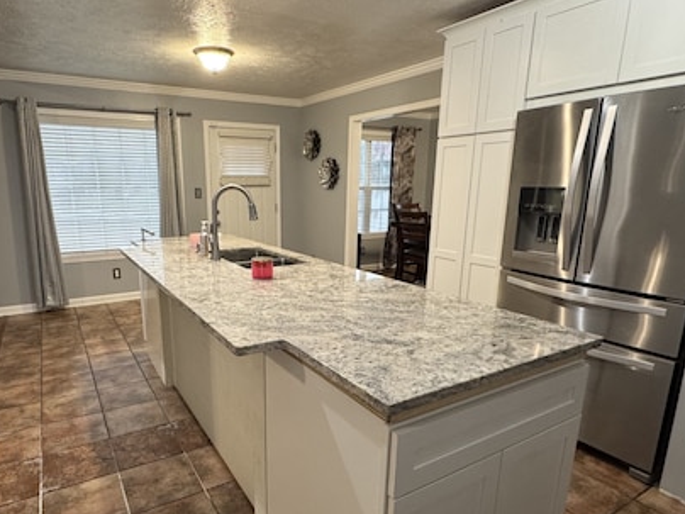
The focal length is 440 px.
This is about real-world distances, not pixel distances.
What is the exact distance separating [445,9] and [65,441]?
10.9 ft

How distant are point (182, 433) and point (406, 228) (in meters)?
3.76

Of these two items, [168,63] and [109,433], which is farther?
[168,63]

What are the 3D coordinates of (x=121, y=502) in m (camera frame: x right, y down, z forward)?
(-0.96, 1.06, 1.73)

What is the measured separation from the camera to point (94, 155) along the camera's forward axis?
14.8 ft

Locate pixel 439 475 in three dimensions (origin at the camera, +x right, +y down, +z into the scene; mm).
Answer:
(216, 505, 1014)

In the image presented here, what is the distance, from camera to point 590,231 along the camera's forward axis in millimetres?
2217

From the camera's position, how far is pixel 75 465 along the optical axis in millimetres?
1941

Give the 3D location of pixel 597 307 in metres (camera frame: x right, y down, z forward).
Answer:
(1.17, 0.25, 2.22)

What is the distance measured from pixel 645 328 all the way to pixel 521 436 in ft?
4.06

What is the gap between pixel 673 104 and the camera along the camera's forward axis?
198 cm

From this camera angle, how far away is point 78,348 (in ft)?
11.1

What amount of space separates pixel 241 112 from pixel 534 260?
405 cm

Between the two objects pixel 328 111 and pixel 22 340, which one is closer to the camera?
pixel 22 340

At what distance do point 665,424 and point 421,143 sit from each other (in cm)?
577

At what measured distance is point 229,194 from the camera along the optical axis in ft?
17.7

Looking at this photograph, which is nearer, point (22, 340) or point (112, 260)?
point (22, 340)

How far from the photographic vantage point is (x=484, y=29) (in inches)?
111

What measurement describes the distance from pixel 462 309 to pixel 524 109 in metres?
1.51

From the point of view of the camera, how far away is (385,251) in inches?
257

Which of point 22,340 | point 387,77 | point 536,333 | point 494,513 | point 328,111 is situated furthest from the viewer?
point 328,111

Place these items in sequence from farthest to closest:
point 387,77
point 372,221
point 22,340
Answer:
point 372,221 > point 387,77 > point 22,340

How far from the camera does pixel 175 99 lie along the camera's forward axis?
4864 mm
